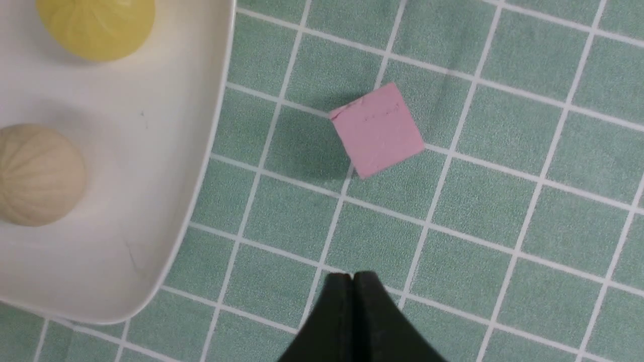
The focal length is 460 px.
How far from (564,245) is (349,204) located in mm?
117

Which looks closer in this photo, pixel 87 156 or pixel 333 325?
pixel 333 325

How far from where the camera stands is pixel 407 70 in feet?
0.82

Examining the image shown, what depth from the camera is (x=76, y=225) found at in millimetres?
262

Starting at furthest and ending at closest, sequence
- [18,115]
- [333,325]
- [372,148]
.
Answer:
1. [18,115]
2. [372,148]
3. [333,325]

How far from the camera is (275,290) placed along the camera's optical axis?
0.853ft

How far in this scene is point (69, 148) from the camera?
24.2cm

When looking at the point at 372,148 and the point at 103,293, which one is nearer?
the point at 372,148

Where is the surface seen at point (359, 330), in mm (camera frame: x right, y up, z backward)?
(6, -28, -91)

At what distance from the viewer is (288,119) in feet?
0.84

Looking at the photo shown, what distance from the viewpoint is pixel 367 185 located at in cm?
25.4

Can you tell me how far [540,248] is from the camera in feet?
0.81

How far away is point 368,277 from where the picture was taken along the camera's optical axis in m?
0.11

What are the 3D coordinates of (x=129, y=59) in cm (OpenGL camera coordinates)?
(-11.4, 7.4, -26.0)

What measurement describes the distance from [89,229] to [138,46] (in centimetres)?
10.6

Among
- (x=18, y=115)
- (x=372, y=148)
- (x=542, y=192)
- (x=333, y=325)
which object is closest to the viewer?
(x=333, y=325)

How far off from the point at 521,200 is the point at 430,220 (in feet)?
0.16

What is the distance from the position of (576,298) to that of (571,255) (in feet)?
0.08

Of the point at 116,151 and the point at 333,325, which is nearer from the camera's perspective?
the point at 333,325

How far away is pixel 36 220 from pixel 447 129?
8.57 inches

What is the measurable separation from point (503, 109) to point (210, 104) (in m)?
0.16

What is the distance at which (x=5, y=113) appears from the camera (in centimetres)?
26.6

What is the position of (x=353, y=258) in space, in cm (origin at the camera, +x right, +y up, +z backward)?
(1.2, -3.9, -25.5)
